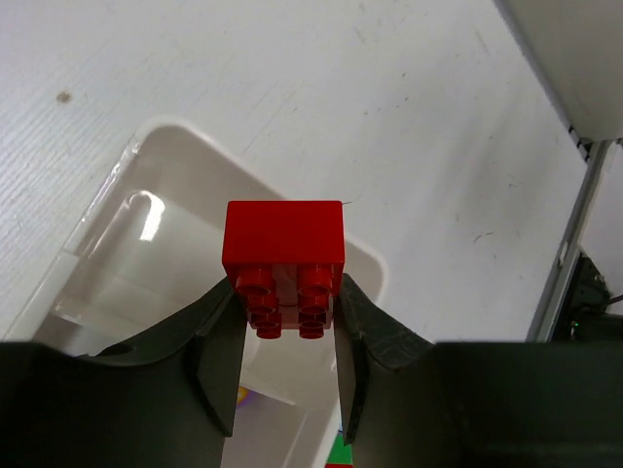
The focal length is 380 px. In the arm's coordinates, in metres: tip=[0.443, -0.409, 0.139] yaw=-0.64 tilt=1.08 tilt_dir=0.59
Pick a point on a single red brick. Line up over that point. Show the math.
Single red brick: at (284, 249)
Where the gripper would land: (203, 277)
Gap right in the image ~ -0.027 m (measured parallel to the ground, though from here the point appears right of the landing spot)
Gap up in the image ~ 0.009 m
Image right, in the arm's axes = (cos(yaw), sin(yaw)) = (cos(-0.64), sin(-0.64)) = (0.802, -0.597)
Image up, in the arm's axes = (-sin(yaw), cos(yaw)) = (0.597, 0.802)
Move = gap right * image right + gap up * image up = -0.027 * (0.802, -0.597) + 0.009 * (0.597, 0.802) = (-0.016, 0.023) m
Goal = tip + move = (0.443, -0.409) + (-0.016, 0.023) = (0.427, -0.386) m
Distance to move = sqrt((-0.016)**2 + 0.023**2) = 0.028 m
Already lined up (within 0.02 m)? 0.028 >= 0.02, so no
